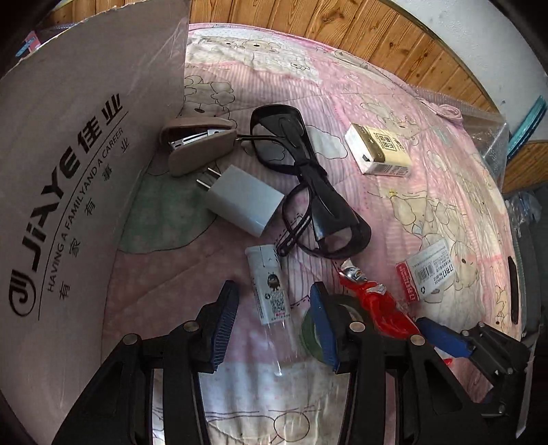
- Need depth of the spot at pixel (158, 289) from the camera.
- 11 centimetres
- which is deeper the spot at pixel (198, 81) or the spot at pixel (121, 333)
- the spot at pixel (198, 81)
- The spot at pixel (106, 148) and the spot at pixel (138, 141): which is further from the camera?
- the spot at pixel (138, 141)
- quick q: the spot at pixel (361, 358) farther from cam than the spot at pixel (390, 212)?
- no
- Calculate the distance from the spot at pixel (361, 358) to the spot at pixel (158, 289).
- 11 centimetres
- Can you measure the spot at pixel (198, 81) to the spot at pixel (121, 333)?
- 27 centimetres
